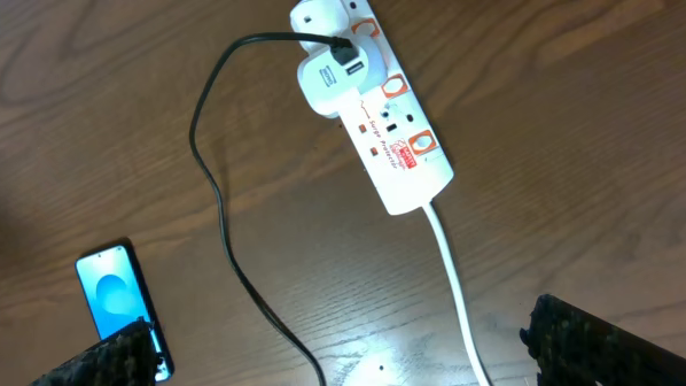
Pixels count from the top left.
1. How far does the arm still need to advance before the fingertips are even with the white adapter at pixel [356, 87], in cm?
Approx. 22.7 cm.
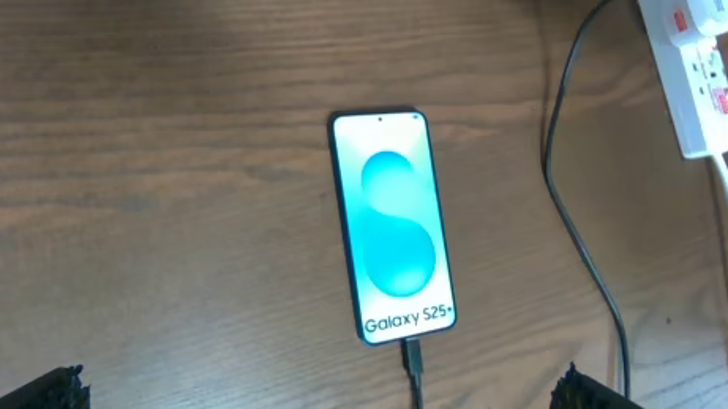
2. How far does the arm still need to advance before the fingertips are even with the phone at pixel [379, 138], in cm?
Approx. 27.7 cm.
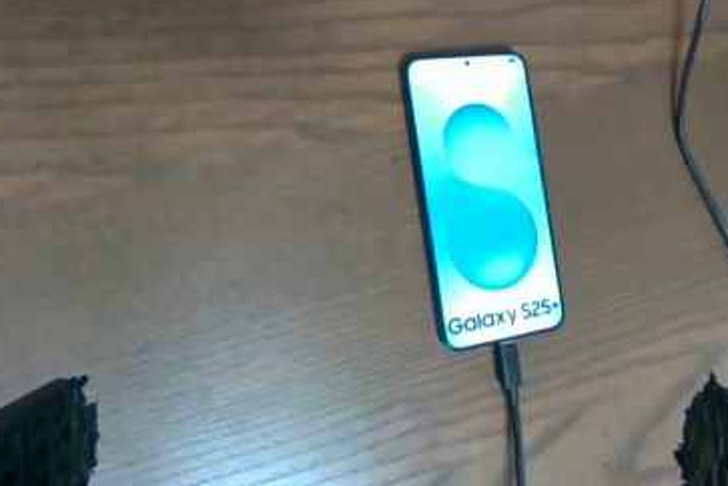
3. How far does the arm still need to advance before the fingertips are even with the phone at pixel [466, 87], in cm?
Approx. 27.6 cm.
